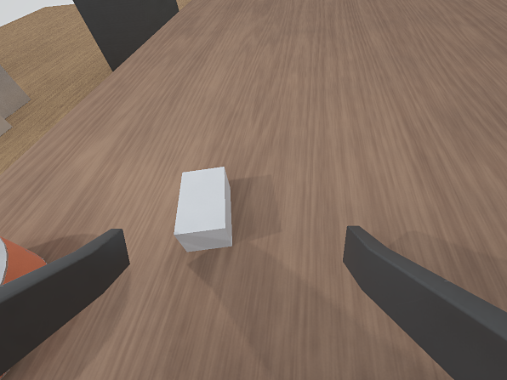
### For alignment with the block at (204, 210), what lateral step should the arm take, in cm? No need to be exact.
2 cm left

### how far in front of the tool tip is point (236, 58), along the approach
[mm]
About 243 mm

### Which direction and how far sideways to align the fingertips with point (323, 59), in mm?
90 mm right

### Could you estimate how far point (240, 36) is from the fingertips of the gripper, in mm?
About 357 mm

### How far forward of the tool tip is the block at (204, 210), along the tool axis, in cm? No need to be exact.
About 2 cm

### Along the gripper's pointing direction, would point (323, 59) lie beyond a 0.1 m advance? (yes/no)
Yes

